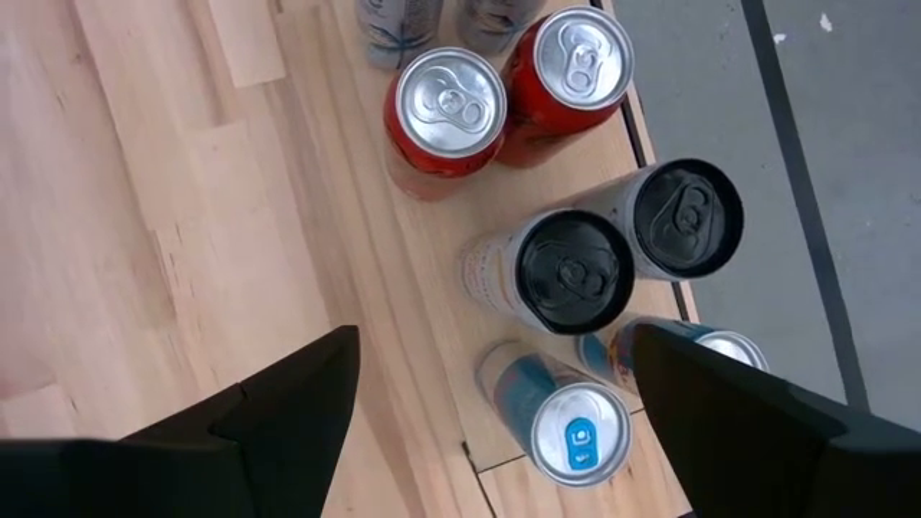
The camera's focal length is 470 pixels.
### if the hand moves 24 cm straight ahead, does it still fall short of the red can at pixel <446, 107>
no

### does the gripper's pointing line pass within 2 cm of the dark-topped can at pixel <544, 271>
no

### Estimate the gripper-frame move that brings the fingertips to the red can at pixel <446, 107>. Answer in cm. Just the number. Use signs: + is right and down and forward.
(-1.6, -4.6, 14.3)

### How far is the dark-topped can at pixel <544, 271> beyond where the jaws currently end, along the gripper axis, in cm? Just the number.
9.4

